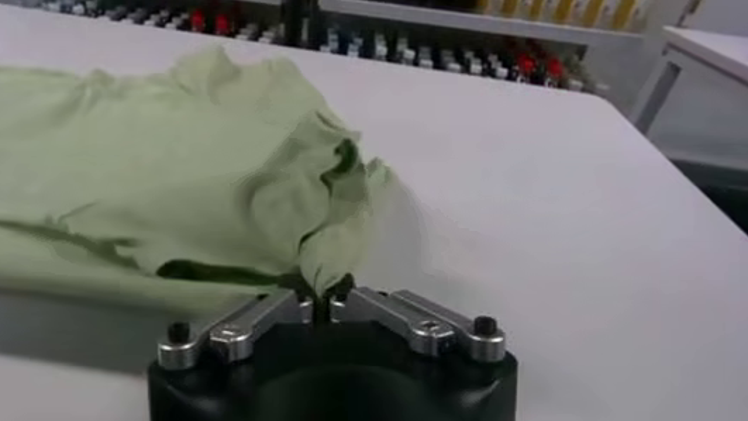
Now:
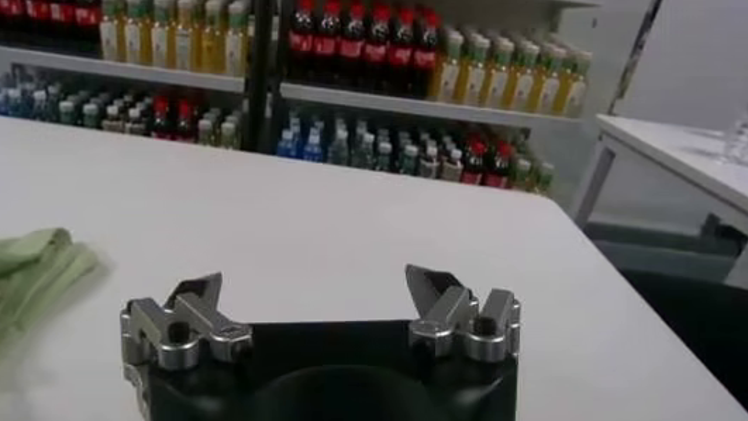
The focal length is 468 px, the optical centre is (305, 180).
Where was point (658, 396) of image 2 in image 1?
[702, 272]
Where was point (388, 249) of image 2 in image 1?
[425, 135]
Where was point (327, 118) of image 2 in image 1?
[366, 35]
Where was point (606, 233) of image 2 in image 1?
hidden
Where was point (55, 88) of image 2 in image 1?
[93, 2]
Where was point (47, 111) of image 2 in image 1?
hidden
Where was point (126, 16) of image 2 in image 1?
out of view
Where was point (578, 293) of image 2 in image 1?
[625, 182]
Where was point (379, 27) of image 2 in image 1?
out of view
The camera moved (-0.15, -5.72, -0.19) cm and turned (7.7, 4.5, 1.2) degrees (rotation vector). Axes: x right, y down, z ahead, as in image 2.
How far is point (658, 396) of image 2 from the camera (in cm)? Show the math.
In image 1: (702, 272)
Lens distortion: small
Corrected for the turn = (702, 272) rotated by (-7.7, -4.5, -1.2) degrees = (657, 324)
Parallax in y = 324 - 396 = -72 px
Pixels from centre = 324 - 180 = 144 px
Depth = (focal length * move down - pixels from centre * move ahead) / parallax = (468 * (-5.72) - 144 * (-0.19)) / (-72) = (-2676.96 - (-27.36)) / (-72) = -2649.6 / (-72) = 36.8 cm
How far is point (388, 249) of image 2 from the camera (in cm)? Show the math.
In image 1: (425, 135)
Lens distortion: small
Corrected for the turn = (425, 135) rotated by (-7.7, -4.5, -1.2) degrees = (386, 196)
Parallax in y = 196 - 249 = -53 px
Pixels from centre = 196 - 180 = 16 px
Depth = (focal length * move down - pixels from centre * move ahead) / parallax = (468 * (-5.72) - 16 * (-0.19)) / (-53) = (-2676.96 - (-3.04)) / (-53) = -2673.92 / (-53) = 50.5 cm
